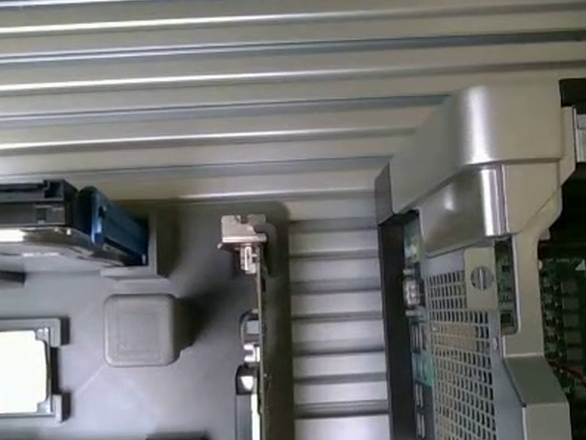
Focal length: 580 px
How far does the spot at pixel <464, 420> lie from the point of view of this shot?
26.9 cm
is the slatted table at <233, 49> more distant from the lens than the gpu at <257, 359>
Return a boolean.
true
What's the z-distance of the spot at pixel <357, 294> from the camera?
37.8 cm
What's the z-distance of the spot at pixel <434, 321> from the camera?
31.0 cm
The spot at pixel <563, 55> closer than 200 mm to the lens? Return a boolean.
false
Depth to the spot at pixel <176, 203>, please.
38.3 cm
